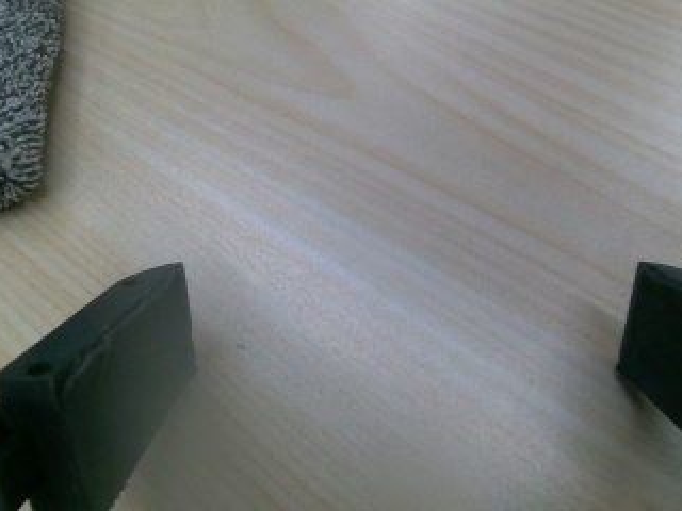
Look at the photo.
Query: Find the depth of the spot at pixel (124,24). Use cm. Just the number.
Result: 15.6
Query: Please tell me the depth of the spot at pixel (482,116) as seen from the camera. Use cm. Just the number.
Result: 13.0
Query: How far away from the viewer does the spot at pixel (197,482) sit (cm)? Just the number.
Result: 9.3
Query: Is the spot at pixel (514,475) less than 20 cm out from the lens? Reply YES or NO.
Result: YES
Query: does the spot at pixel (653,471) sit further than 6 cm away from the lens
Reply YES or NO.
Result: YES
